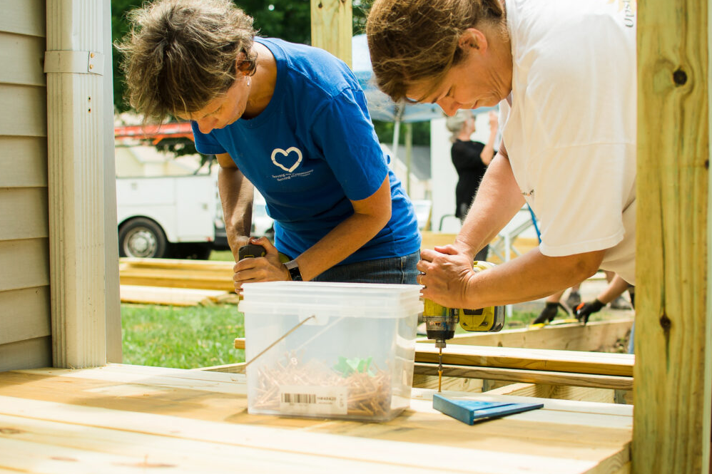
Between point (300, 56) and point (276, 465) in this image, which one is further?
point (300, 56)

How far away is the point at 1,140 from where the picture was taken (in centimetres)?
224

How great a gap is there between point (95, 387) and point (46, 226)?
68 centimetres

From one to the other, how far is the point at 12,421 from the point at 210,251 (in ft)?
40.1

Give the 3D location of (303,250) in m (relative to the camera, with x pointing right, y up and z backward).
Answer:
(-0.18, -0.05, -2.36)

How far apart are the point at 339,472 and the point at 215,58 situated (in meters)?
1.03

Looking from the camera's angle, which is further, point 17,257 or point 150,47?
point 17,257

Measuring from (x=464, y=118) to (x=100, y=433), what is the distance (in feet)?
20.2

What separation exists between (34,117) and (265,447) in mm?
1549

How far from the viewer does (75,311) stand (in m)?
2.37

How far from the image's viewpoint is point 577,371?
97.2 inches

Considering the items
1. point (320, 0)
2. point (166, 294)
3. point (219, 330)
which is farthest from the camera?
point (166, 294)

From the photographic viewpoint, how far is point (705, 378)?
1334mm

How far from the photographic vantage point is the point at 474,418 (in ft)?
4.97

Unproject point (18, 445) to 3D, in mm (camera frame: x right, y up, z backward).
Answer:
(-674, -418, -1390)

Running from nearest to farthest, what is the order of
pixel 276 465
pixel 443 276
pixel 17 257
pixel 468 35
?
pixel 276 465, pixel 468 35, pixel 443 276, pixel 17 257

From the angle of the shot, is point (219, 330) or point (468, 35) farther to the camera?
point (219, 330)

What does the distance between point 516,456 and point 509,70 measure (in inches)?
32.6

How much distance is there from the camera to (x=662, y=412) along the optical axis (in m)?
1.35

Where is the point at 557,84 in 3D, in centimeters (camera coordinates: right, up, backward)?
(40, 30, -137)

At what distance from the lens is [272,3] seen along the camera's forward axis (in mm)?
16172

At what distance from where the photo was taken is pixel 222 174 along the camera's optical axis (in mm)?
2596

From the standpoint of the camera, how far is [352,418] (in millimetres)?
1556
